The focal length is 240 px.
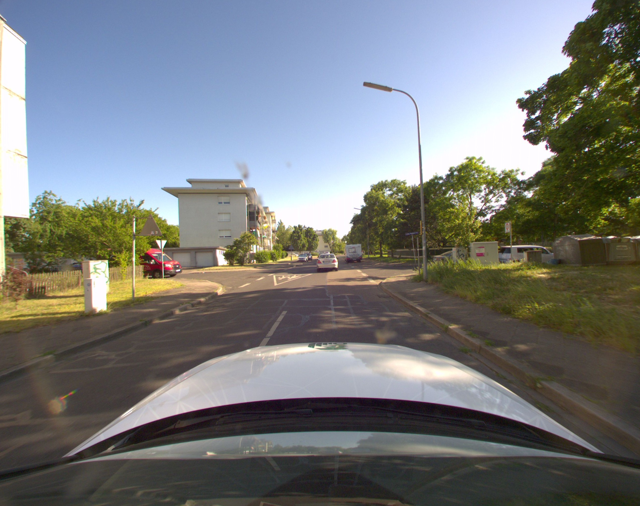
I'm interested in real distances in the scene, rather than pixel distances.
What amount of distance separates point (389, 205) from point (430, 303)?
84.2 ft

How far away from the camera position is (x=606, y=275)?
8.38 metres

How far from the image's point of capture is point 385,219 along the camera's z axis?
32.4 metres

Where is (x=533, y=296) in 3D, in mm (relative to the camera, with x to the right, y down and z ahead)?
(4611, 976, 5272)

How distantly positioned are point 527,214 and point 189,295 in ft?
111

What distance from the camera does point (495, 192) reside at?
27.9 m

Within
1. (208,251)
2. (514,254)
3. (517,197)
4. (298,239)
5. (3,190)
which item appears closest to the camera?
(3,190)

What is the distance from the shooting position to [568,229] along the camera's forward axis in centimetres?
2938

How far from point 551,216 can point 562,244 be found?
1793 centimetres

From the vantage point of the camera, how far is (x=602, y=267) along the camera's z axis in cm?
1169

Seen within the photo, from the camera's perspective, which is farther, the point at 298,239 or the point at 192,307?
the point at 298,239

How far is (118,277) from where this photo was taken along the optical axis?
1307 centimetres

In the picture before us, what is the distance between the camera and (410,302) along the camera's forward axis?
6.96 metres

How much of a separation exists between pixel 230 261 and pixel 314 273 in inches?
770

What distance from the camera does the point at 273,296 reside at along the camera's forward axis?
8878mm

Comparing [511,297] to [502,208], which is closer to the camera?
[511,297]

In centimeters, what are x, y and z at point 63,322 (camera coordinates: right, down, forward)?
(-652, 174, 597)

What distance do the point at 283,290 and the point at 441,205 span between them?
19751 millimetres

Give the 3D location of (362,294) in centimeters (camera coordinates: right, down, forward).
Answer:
(144, 160, 907)

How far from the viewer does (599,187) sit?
928 centimetres

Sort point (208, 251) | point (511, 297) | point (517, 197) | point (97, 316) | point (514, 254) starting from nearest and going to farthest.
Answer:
1. point (511, 297)
2. point (97, 316)
3. point (514, 254)
4. point (517, 197)
5. point (208, 251)

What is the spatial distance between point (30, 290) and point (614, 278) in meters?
18.3
